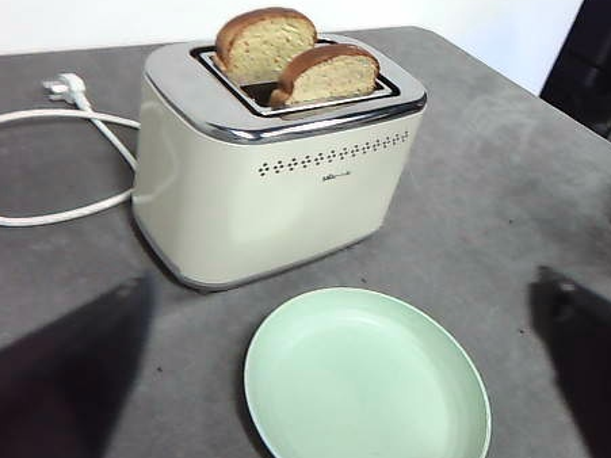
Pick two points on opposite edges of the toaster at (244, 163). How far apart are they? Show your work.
Real size ≈ 25.3 cm
Edge pixels: (135, 169), (407, 156)
Size in the image = sqrt((407 - 135)^2 + (169 - 156)^2) = 272 px
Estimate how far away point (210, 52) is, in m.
0.546
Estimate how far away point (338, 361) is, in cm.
51.8
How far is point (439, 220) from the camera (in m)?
0.734
